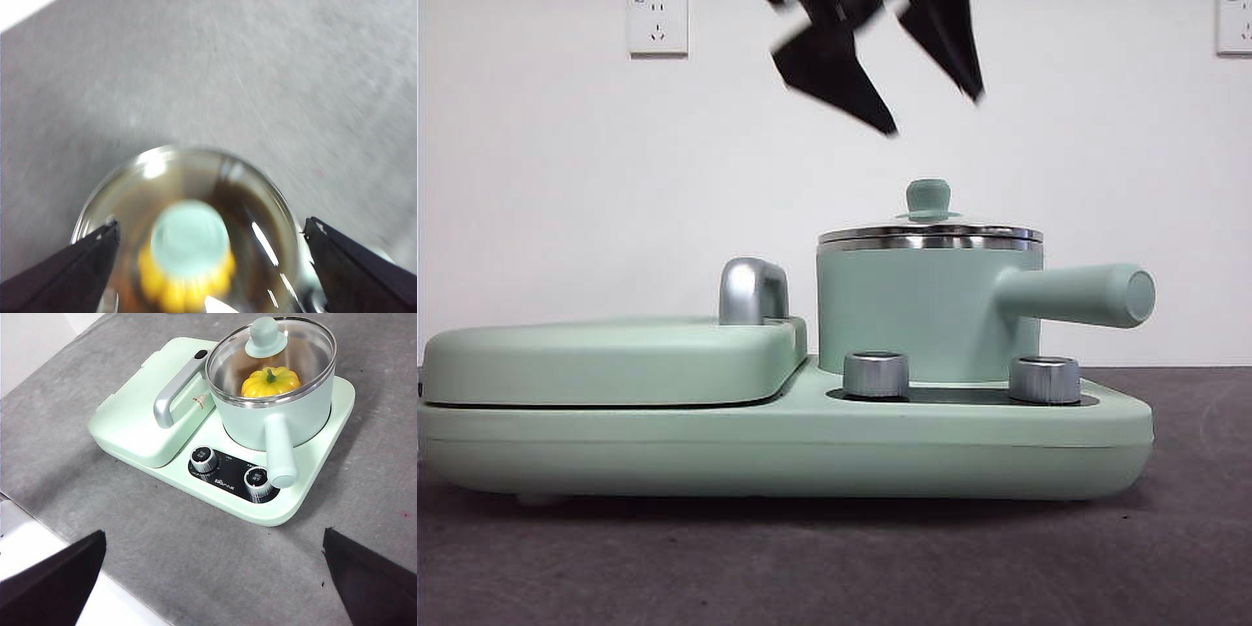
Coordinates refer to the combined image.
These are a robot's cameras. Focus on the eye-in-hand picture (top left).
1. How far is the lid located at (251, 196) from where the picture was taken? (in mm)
Roughly 225 mm.
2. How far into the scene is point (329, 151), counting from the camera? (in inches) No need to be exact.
It's roughly 16 in from the lens.
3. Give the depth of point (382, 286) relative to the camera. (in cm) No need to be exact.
Somewhere near 7 cm.
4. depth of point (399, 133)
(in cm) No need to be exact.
Maybe 43 cm.
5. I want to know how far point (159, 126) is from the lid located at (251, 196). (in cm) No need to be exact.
About 22 cm, straight-line.
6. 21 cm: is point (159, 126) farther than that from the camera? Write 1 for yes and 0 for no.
1
